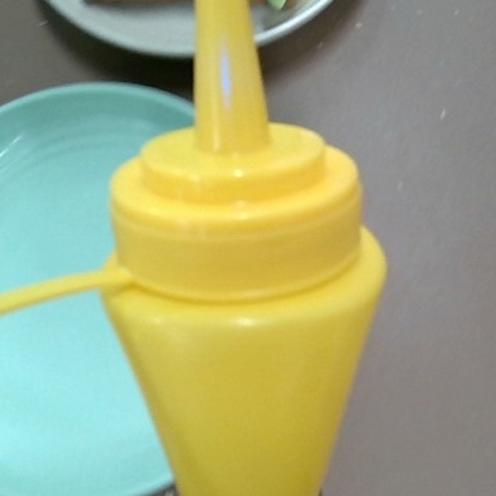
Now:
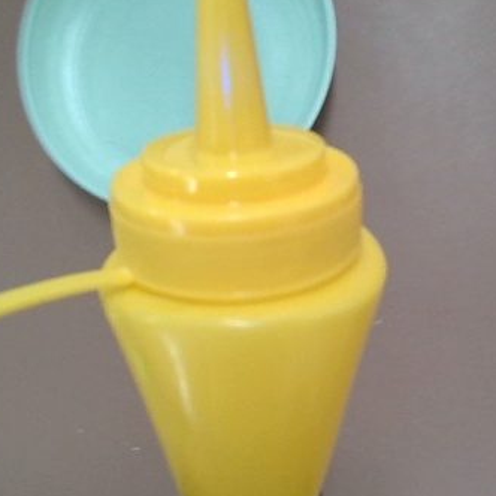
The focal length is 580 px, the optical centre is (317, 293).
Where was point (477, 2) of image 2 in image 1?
[465, 236]
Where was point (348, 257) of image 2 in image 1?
moved
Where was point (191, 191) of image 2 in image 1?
moved
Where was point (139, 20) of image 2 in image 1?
[43, 231]
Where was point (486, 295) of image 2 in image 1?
out of view
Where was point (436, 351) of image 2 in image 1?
out of view
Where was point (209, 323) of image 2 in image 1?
moved
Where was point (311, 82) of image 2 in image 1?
hidden
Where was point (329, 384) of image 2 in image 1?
moved
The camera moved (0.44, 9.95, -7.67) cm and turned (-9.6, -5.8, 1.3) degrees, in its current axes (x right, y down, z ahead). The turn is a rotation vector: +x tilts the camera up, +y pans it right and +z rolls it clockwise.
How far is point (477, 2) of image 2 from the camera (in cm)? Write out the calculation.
In image 1: (465, 236)
Lens distortion: small
With the camera's turn undone = (465, 236) rotated by (9.6, 5.8, -1.3) degrees = (533, 127)
Shift in y = 127 - 2 = 125 px
Pixels from centre = 127 - 293 = -166 px
Depth = (focal length · move down - pixels from centre · move ahead) / shift = (580 · 9.95 - (-166) · (-7.67)) / 125 = (5771 - 1273.22) / 125 = 4497.78 / 125 = 36.0 cm
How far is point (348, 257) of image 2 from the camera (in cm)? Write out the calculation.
In image 1: it moved, so can't triangulate
Estimated depth ≈ 11.9 cm
